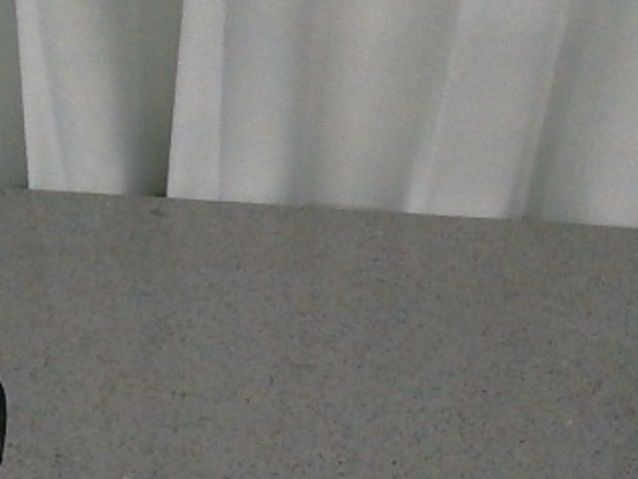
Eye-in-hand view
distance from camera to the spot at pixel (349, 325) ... 56.1 cm
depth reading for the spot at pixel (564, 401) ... 51.1 cm
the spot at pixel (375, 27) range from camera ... 62.0 cm
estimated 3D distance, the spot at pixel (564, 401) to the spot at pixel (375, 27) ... 30.5 cm
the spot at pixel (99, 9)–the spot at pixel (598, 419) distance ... 44.9 cm
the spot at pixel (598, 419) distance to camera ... 50.2 cm
